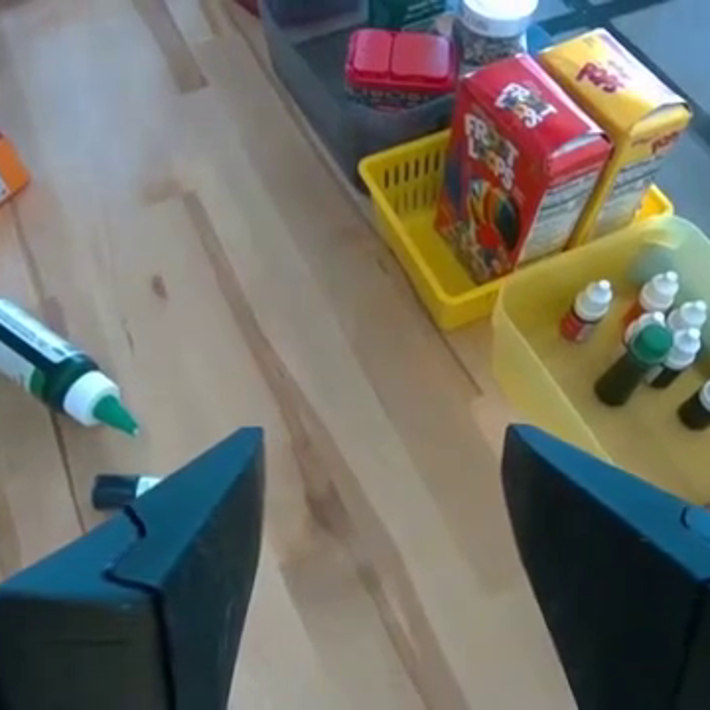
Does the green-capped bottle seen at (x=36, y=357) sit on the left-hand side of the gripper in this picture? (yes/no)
Yes.
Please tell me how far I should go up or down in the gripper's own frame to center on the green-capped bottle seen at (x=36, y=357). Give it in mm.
69 mm down.
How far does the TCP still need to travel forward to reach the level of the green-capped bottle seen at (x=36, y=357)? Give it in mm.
Approx. 226 mm.
